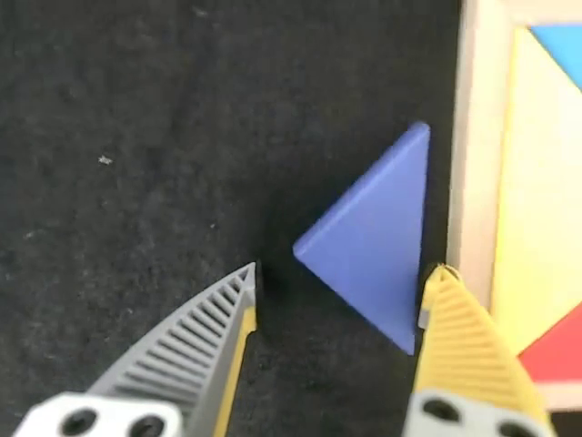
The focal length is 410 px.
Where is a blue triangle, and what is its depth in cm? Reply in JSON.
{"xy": [362, 248], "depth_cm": 11.0}
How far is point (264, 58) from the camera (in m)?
0.105
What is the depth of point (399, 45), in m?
0.105
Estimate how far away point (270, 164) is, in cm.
11.1
